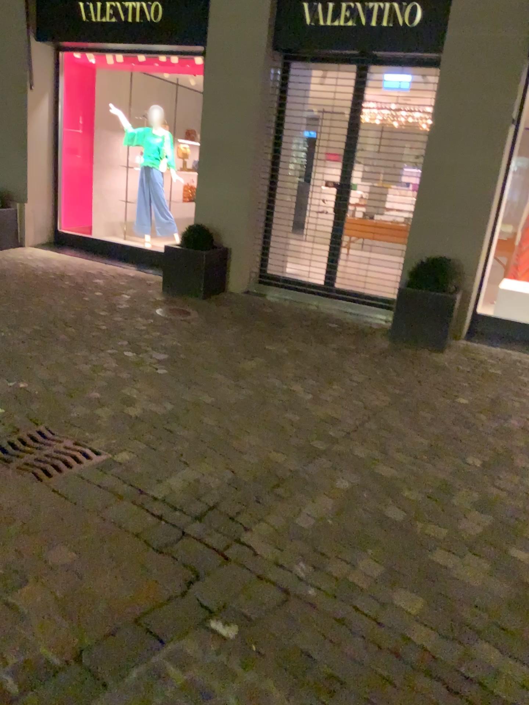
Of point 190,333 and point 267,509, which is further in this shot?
point 190,333

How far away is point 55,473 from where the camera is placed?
2.61m

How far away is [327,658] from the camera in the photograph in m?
1.75

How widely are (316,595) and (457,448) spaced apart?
1.56 metres

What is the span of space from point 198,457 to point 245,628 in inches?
45.1

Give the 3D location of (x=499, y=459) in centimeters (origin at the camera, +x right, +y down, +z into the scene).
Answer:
(128, 63, 317)

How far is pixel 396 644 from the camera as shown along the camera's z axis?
6.05 feet

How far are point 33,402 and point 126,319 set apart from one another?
1.70 metres

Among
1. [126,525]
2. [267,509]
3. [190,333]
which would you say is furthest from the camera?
[190,333]

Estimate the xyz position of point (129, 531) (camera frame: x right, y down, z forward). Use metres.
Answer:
(-0.52, 0.72, 2.25)

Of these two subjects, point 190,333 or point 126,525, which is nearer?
point 126,525

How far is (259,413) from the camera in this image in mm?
3473

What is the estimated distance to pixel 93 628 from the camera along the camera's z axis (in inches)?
69.1

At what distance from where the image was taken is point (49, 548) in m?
2.10

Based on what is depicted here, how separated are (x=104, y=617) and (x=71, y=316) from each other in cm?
340

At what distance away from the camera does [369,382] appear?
4.15 m

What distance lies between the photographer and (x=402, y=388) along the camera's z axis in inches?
162

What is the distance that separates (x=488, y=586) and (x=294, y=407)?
1654mm

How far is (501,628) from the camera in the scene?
197cm

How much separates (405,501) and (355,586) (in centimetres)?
68

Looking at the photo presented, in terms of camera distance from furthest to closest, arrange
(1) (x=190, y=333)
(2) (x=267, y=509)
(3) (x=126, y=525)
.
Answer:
(1) (x=190, y=333), (2) (x=267, y=509), (3) (x=126, y=525)

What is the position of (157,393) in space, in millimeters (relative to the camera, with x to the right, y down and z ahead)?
(-654, 301, 3580)

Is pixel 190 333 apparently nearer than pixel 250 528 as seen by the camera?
No
